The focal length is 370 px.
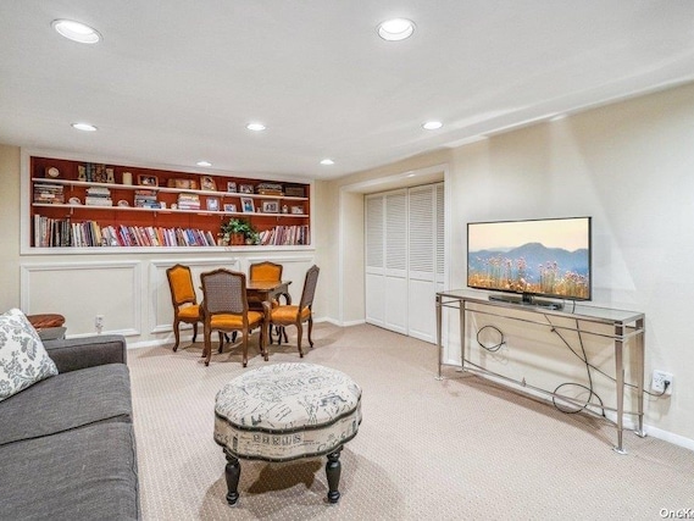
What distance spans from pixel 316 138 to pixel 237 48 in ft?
5.21

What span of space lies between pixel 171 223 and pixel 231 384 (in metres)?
3.37

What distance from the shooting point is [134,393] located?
3.06m

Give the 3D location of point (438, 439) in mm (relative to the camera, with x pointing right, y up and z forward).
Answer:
(579, -1134, 2324)

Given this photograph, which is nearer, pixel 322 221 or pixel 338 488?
pixel 338 488

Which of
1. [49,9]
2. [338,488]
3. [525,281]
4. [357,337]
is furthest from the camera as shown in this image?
[357,337]

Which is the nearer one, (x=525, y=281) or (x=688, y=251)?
(x=688, y=251)

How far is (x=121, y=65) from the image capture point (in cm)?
197

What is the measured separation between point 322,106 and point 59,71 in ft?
4.95

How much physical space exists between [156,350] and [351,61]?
383 cm

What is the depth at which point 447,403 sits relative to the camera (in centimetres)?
285

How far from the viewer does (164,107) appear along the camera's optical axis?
2.60 metres

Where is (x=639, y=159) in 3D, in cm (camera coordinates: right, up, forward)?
(192, 66, 239)

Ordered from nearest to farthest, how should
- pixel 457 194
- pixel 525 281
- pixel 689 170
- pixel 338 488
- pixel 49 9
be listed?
pixel 49 9 < pixel 338 488 < pixel 689 170 < pixel 525 281 < pixel 457 194

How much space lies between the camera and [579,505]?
5.69 ft

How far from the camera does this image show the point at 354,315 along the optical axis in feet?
18.5

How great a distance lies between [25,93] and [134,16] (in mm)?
1421

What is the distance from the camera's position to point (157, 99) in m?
2.44

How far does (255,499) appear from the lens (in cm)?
180

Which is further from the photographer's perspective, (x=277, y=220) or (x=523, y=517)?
(x=277, y=220)

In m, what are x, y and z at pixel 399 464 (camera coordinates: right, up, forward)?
(0.30, -1.15, 2.07)

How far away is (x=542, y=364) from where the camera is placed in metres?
2.96

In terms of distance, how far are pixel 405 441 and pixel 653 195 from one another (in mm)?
2224
